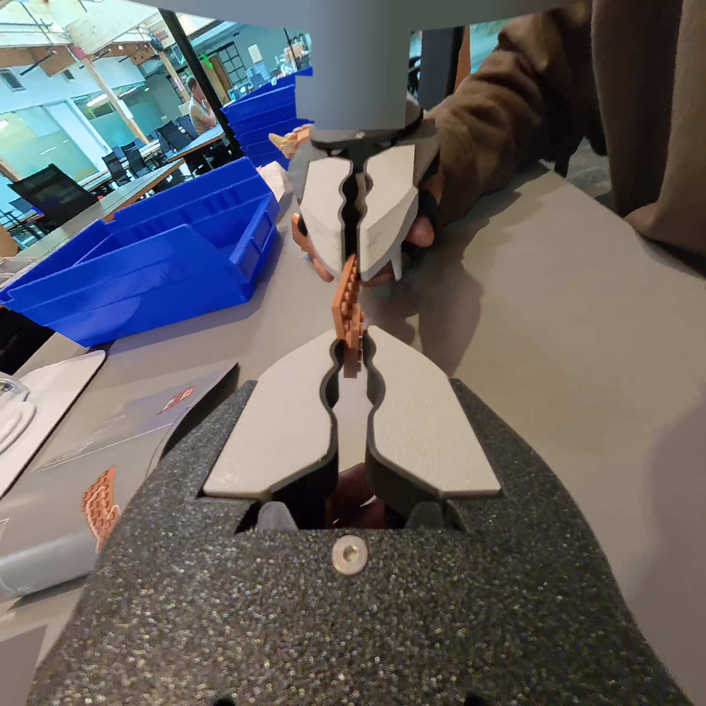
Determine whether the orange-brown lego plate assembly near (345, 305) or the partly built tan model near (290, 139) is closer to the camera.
The orange-brown lego plate assembly.
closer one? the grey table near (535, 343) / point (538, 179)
The grey table near (535, 343).
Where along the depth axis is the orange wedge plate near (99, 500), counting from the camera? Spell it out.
Sixteen centimetres.
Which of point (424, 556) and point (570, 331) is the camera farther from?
Point (570, 331).
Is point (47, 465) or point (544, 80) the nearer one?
Point (47, 465).
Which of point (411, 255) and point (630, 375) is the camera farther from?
Point (411, 255).
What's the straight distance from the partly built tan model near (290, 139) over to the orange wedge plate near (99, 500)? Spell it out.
Forty-nine centimetres.
